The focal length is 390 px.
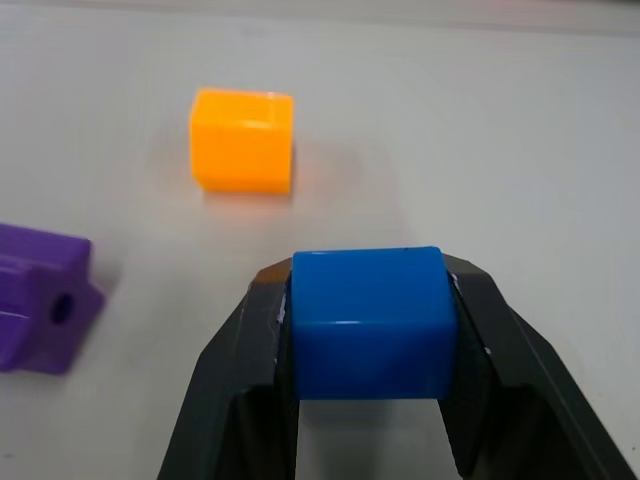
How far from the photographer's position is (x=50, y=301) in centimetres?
8.7

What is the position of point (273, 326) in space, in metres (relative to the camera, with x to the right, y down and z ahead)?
(-0.008, 0.015, 0.064)

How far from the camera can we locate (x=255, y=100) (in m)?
0.125

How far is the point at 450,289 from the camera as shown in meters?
0.072

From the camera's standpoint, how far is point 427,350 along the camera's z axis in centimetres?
6.9

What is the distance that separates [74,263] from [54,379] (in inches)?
1.11

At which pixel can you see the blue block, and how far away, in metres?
[368, 322], 0.068 metres

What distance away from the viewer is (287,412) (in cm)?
6.3

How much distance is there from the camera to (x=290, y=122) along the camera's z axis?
122 millimetres

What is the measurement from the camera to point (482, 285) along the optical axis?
0.233ft

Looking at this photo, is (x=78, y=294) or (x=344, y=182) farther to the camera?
(x=344, y=182)

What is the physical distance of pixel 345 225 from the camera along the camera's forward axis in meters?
0.135

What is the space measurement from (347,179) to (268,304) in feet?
0.299

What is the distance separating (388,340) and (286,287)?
0.070 feet

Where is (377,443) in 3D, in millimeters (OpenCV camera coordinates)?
(13, 46, 86)

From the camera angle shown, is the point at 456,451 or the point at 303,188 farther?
the point at 303,188

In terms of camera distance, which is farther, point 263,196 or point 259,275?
point 263,196
